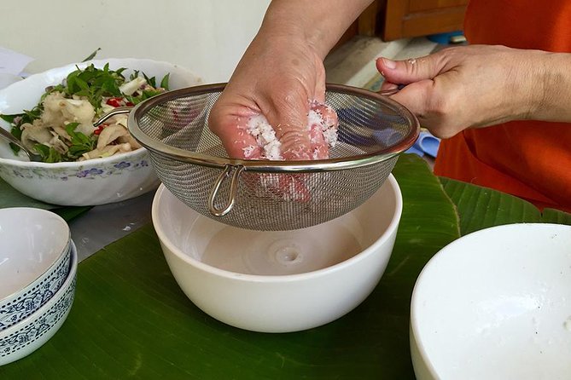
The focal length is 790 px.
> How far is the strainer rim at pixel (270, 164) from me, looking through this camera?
52.4 cm
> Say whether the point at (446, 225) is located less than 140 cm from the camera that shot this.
Yes
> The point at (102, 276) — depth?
60.1 cm
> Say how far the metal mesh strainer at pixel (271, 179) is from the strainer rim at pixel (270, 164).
3.5 cm
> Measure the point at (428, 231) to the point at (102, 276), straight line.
25.8 cm
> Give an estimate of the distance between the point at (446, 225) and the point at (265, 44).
20.6 cm
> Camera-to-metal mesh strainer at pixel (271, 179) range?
55.8 cm
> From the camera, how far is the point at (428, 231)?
63.2 cm
